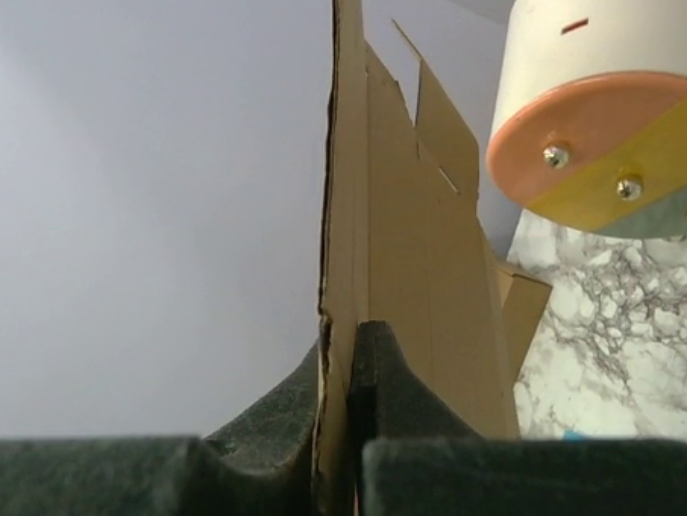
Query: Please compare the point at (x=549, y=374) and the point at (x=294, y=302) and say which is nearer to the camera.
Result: The point at (x=549, y=374).
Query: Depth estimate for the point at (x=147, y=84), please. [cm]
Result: The camera is 86.0 cm from the point at (x=147, y=84).
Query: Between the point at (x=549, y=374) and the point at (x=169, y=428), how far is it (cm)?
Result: Around 56.4 cm, point to point.
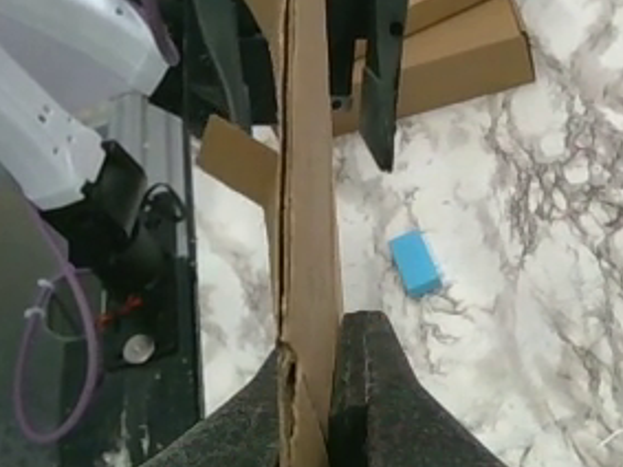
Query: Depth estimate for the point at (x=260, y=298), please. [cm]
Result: The camera is 78.2 cm from the point at (x=260, y=298).
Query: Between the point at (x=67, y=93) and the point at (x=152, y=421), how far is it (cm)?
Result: Around 46.7 cm, point to point.
